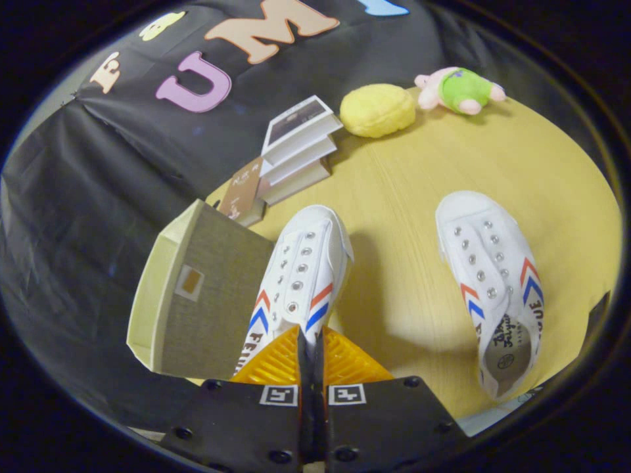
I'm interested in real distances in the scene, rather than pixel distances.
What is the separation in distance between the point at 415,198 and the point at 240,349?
34.0 cm

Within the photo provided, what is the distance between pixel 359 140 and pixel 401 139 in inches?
4.00

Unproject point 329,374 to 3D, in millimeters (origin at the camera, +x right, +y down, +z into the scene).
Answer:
(7, 78, 85)

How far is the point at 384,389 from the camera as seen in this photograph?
0.062 m

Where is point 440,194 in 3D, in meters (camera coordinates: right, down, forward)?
(0.173, -0.068, 0.259)

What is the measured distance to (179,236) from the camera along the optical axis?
37.7 cm

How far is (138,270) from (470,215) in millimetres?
1057

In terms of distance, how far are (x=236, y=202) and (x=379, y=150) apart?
370 millimetres

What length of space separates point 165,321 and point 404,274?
278mm

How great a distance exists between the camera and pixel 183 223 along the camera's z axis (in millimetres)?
328

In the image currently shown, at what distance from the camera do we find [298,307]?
0.144m

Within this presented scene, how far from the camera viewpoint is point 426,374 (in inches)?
6.15

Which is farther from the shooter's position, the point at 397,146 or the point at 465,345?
the point at 397,146

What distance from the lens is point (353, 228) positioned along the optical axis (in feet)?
1.043

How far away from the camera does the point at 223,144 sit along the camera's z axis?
0.806m

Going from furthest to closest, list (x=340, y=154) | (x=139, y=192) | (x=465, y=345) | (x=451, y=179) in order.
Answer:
(x=139, y=192) > (x=340, y=154) > (x=451, y=179) > (x=465, y=345)

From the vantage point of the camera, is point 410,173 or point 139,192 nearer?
point 410,173

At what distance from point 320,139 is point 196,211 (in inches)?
10.34

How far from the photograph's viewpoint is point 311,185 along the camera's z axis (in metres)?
0.431

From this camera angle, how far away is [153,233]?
0.789 metres

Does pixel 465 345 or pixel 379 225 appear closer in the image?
pixel 465 345

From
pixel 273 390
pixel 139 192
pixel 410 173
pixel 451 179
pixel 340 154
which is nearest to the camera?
pixel 273 390

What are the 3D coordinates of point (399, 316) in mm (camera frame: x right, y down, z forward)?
(94, 101, 213)
